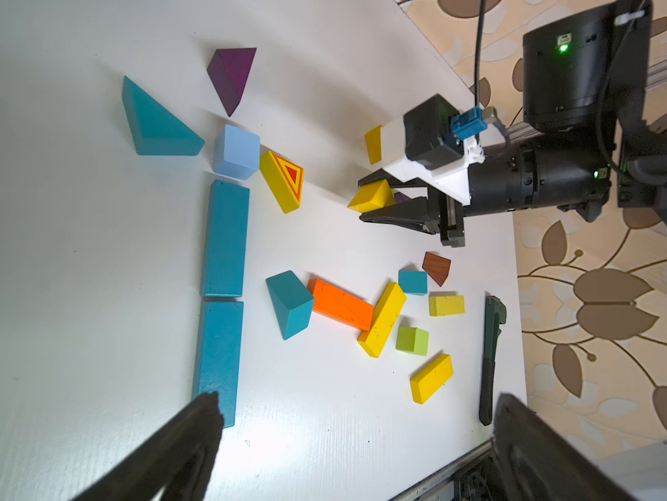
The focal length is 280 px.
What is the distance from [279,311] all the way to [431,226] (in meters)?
0.159

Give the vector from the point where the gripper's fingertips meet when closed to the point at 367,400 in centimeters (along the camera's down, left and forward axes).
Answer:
(11.5, -3.3, 23.2)

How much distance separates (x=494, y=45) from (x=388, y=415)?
706 millimetres

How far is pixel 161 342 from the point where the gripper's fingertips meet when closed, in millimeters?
180

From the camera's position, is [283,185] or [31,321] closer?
[31,321]

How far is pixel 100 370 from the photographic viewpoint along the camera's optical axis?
0.638 ft

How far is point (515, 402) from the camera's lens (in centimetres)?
8.1

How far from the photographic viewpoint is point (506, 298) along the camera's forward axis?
0.619 metres

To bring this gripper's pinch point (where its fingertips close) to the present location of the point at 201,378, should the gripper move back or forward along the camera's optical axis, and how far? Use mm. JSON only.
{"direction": "forward", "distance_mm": 121}

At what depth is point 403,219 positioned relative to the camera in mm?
269

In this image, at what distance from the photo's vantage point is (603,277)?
60.2 cm

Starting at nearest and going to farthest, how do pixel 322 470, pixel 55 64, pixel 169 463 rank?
pixel 169 463 → pixel 55 64 → pixel 322 470

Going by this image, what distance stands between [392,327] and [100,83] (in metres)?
0.341

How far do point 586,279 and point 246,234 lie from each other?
0.790 meters

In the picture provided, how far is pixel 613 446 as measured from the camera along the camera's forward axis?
21.47 inches

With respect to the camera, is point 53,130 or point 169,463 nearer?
point 169,463

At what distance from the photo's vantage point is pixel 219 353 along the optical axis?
225 mm

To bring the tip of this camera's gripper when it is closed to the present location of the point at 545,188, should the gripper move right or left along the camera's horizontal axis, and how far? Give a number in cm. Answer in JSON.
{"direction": "right", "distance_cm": 16.9}

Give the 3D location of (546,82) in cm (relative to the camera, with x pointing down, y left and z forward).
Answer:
(-12.1, -16.4, 20.0)

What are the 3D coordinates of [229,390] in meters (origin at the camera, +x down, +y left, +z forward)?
(0.102, 0.080, 0.225)

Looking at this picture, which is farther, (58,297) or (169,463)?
(58,297)

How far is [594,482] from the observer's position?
55 mm

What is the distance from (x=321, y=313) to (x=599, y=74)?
0.292 metres

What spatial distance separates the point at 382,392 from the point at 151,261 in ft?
0.918

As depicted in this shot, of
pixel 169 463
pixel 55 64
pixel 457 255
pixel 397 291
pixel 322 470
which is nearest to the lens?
pixel 169 463

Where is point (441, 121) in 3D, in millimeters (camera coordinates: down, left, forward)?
(-74, -66, 165)

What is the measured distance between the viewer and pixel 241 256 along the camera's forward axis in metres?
0.244
